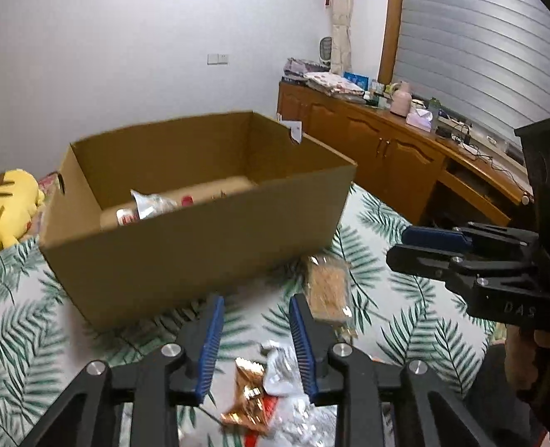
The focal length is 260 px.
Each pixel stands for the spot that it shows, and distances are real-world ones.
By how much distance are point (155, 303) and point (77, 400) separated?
179 mm

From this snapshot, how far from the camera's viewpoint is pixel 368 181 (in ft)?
5.241

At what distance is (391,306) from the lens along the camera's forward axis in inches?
10.70

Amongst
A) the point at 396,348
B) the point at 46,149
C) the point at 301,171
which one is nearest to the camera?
the point at 396,348

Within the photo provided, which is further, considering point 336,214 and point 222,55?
point 222,55

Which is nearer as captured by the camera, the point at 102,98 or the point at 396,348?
the point at 396,348

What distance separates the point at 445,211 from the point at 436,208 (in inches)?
3.12

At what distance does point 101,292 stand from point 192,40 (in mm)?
1975

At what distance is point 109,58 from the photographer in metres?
1.194

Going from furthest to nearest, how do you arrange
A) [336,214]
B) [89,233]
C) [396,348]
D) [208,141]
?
1. [208,141]
2. [336,214]
3. [396,348]
4. [89,233]

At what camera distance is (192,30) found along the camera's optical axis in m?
1.410

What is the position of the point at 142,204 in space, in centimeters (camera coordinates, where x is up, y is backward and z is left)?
(2.8, -31.2, 17.9)

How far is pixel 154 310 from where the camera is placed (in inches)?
8.59

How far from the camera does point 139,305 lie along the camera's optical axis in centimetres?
20.0

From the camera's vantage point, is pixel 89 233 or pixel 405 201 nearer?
pixel 89 233

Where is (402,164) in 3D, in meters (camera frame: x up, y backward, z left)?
(0.348, -1.333, -0.744)

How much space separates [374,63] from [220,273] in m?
2.090

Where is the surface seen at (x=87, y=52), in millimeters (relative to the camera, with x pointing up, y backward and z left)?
(1180, -1061, 1216)

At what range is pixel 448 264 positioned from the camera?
12.5 cm

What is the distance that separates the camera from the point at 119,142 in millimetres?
307

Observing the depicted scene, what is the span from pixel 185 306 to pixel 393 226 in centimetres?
34.5

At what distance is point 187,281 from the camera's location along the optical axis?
0.718 feet

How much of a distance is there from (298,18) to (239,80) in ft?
2.771
